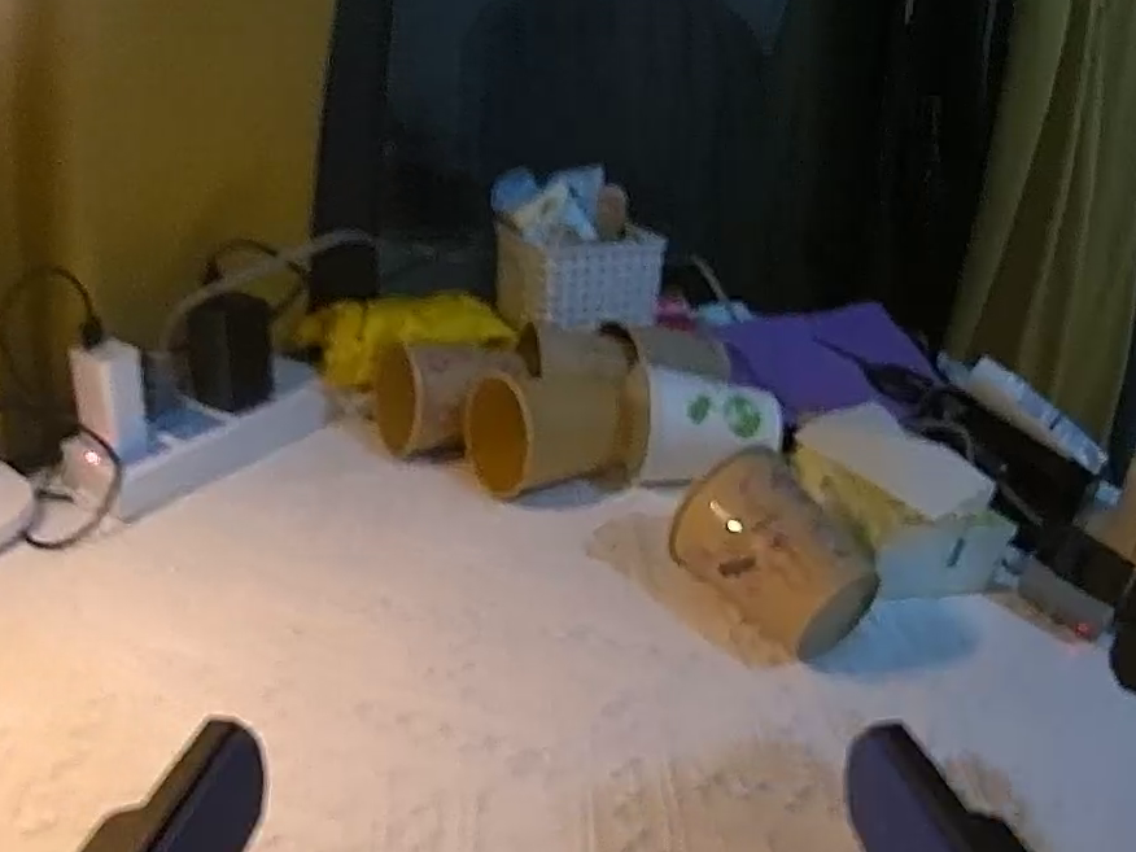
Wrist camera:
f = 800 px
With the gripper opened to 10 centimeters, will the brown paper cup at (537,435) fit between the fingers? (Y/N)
Y
